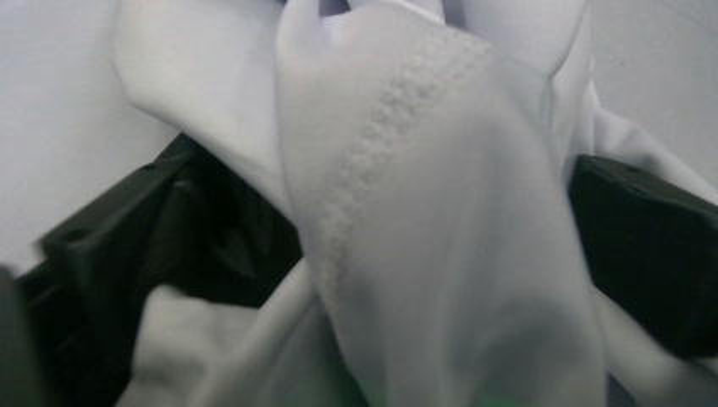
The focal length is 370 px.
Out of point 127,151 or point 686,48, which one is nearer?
point 127,151

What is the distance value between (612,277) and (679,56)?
11.0cm

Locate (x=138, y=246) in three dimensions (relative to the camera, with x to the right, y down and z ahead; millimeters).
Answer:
(-41, 8, 67)

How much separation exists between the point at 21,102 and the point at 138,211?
75 millimetres

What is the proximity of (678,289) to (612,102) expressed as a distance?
8.4 cm

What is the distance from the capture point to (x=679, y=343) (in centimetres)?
6.4

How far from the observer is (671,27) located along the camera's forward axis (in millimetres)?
139

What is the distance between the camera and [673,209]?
0.065 m

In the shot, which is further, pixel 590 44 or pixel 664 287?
pixel 590 44

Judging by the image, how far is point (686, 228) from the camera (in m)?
0.063

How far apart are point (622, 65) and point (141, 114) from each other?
0.531 ft

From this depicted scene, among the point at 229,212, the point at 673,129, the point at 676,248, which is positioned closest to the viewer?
the point at 676,248

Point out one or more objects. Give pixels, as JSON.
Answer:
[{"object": "cloth", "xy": [441, 221]}]

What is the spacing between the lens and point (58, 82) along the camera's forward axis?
10.9 centimetres

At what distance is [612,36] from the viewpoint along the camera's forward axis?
0.440 feet

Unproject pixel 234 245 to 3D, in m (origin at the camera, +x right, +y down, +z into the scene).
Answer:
(-0.029, 0.010, 0.086)

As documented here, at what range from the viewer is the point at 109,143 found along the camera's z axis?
104 mm

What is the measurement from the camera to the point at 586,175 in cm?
8.5
